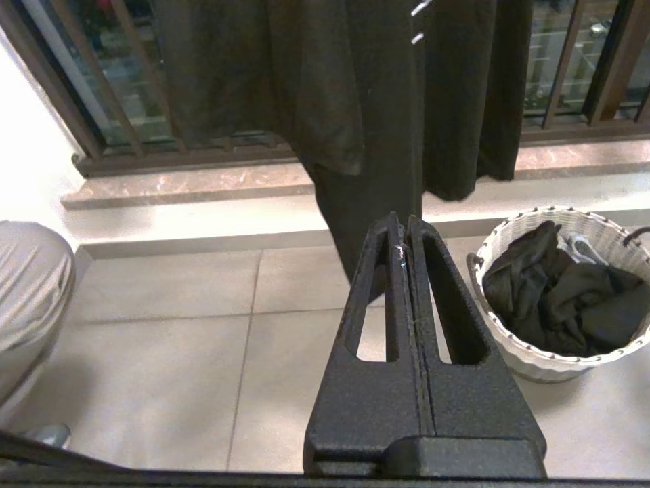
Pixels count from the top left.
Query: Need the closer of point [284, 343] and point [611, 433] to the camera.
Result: point [611, 433]
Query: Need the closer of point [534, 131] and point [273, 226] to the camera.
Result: point [534, 131]
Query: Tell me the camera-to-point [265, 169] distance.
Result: around 1.3 m
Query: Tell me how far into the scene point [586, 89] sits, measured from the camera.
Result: around 1.1 m
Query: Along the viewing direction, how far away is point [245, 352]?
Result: around 1.2 m
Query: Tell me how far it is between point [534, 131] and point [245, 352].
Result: around 1.0 m
